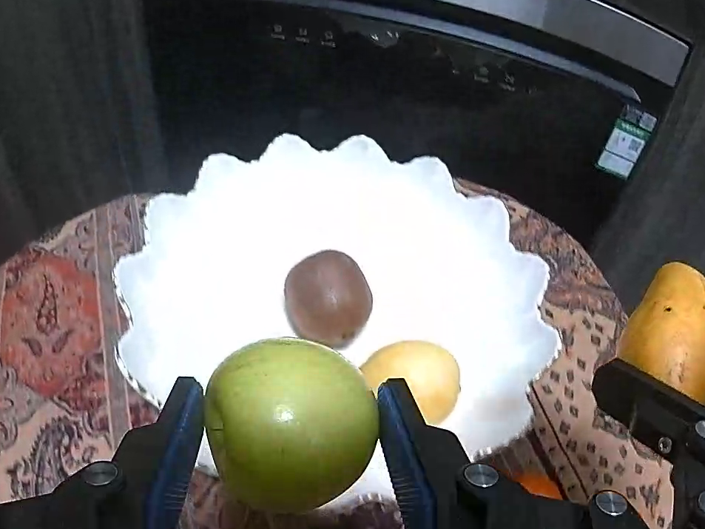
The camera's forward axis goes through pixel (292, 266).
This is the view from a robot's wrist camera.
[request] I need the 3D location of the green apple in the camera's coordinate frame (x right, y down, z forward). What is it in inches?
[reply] (0.0, 1.2, 3.9)
